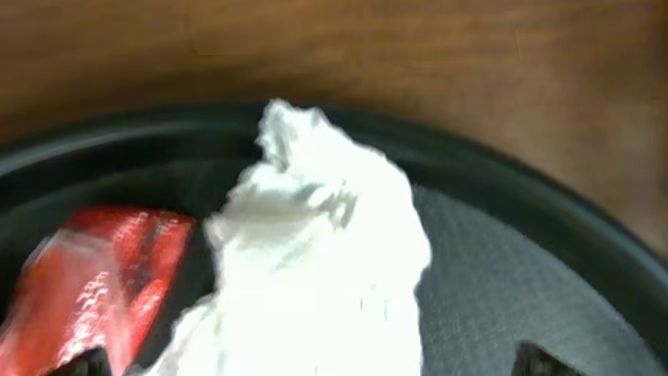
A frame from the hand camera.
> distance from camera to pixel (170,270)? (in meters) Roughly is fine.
0.16 m
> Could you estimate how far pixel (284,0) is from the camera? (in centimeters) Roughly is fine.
18 cm
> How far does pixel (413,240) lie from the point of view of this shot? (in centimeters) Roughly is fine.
17 cm
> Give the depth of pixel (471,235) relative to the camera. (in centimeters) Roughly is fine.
18 cm
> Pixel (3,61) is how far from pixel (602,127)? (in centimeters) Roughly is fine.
21 cm
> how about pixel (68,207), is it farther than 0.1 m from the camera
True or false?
true
